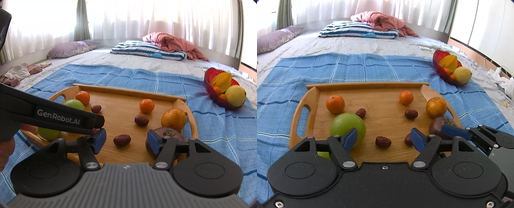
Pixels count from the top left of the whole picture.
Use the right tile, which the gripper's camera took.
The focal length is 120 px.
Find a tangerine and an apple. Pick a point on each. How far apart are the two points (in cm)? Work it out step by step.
Tangerine: at (335, 104), depth: about 23.3 cm
Apple: at (347, 126), depth: about 17.1 cm
Gap across the image: about 5.6 cm
Depth gap = 23.3 - 17.1 = 6.2 cm
Distance = sqrt(gap across the image^2 + depth gap^2) = sqrt(5.6^2 + 6.2^2) = 8.4 cm
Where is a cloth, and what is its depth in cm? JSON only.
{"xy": [369, 67], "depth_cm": 43.9}
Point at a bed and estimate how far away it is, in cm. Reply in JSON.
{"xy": [353, 45], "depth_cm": 68.3}
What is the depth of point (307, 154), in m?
0.060
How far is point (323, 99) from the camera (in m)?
0.275
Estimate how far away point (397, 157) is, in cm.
20.0
